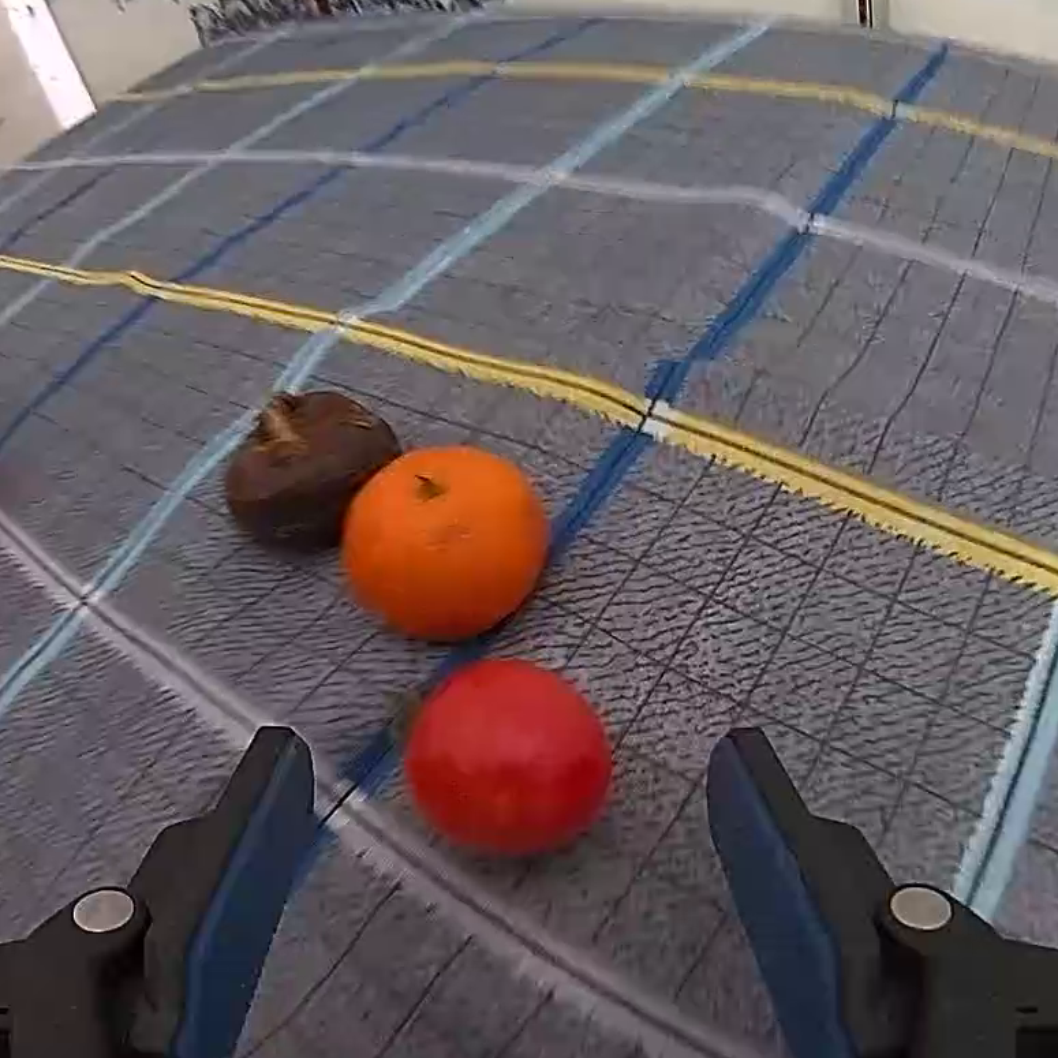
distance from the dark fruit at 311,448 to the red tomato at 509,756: 8.8 cm
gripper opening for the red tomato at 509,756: 3.1 cm
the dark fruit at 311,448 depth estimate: 17.7 cm
